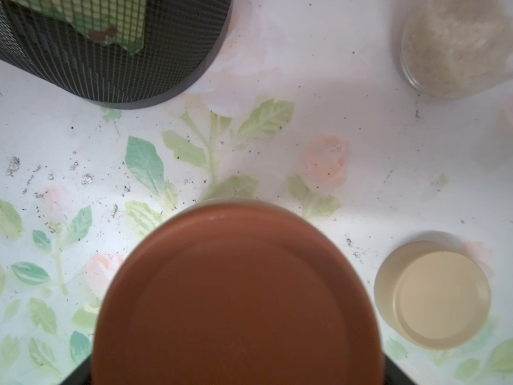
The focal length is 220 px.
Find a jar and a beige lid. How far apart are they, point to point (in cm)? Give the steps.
Jar: pixel (476, 40), depth ≈ 14.1 cm
Beige lid: pixel (433, 289), depth ≈ 18.1 cm
Offset across the image ≈ 16.5 cm
Depth offset = 18.1 - 14.1 = 4.0 cm
Straight-line distance = √(offset across the image² + depth offset²) = √(16.5² + 4.0²) = 17.0 cm
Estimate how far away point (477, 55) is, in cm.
14.7
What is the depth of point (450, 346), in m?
0.185
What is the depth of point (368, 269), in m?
0.200
